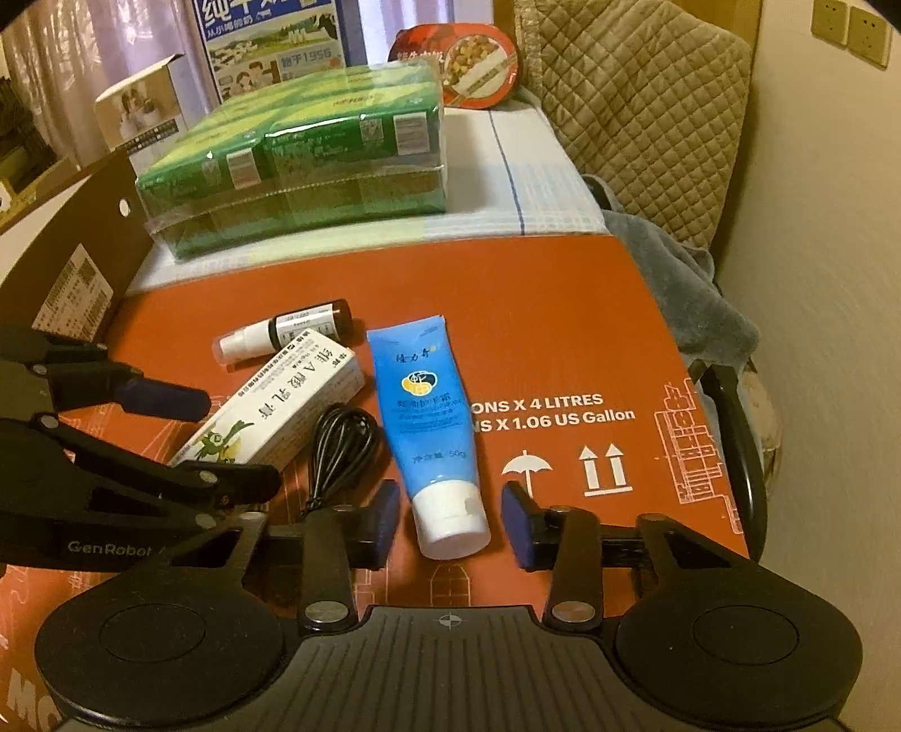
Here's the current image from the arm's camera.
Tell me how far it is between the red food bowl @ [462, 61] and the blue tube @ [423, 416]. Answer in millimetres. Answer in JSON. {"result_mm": 515}
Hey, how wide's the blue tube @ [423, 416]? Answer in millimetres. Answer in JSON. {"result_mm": 38}
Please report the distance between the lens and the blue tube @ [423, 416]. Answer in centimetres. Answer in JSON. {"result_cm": 19.7}
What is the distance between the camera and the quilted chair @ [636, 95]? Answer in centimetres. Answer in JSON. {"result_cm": 50.1}
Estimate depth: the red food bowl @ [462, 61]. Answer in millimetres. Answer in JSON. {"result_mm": 441}
